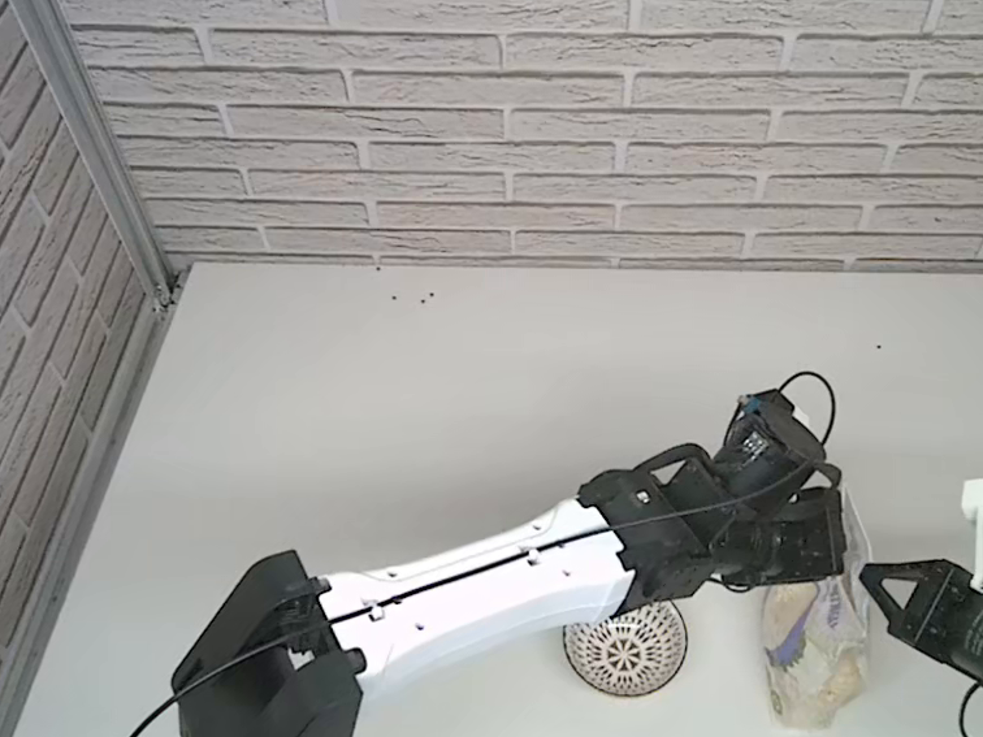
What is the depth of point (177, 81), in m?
1.037
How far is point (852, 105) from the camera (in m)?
1.064
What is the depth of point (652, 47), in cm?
100.2
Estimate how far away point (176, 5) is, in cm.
97.1
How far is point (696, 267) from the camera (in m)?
1.241
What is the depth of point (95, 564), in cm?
97.4
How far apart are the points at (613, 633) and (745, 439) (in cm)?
38.1
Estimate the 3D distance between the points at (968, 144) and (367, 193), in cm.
71.7
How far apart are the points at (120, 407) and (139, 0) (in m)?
0.475
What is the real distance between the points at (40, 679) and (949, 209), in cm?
113.7
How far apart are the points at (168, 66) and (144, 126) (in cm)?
9.0
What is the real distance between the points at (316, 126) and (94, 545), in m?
0.517
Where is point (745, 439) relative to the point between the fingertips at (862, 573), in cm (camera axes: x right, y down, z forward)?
-12.6, -11.9, -16.1
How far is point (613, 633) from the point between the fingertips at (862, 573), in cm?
26.0
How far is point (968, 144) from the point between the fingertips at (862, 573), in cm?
59.7
